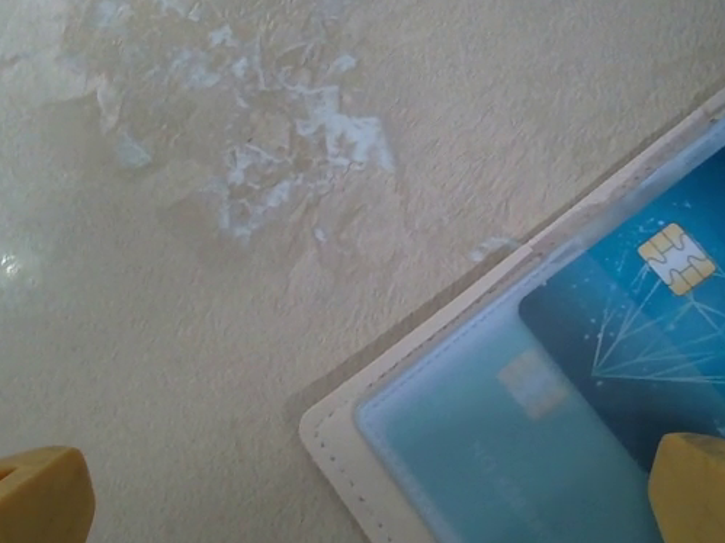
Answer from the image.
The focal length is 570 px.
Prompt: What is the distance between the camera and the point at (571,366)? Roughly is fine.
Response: About 10 cm

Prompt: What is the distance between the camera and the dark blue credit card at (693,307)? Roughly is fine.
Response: About 10 cm

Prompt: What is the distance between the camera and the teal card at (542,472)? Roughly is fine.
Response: About 10 cm

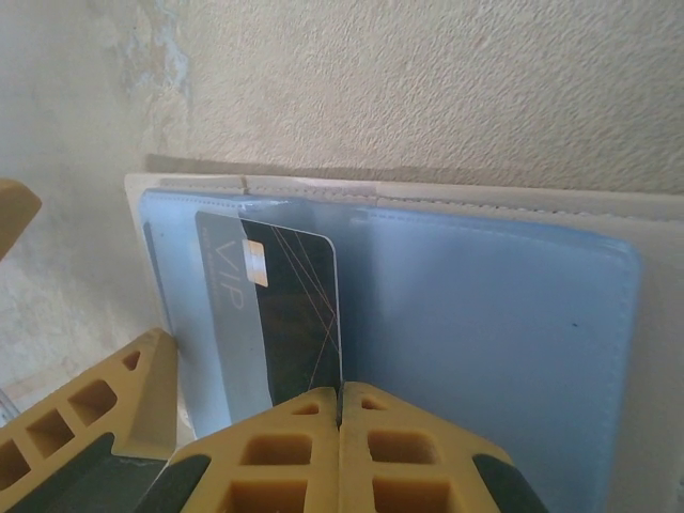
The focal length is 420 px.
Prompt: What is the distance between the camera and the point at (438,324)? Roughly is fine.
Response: About 8 cm

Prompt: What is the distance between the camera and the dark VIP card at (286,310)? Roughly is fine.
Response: About 10 cm

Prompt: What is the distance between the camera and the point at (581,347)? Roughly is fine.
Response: About 7 cm

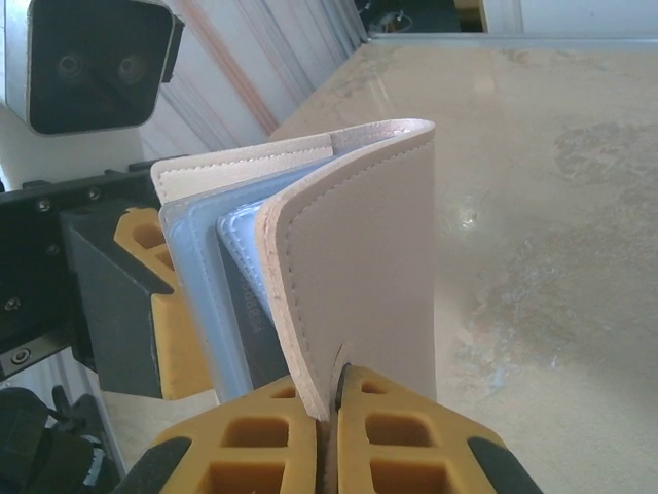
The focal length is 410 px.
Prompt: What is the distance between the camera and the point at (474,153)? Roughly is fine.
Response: About 47 cm

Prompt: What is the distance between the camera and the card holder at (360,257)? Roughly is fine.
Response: About 9 cm

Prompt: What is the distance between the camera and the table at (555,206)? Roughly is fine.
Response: About 38 cm

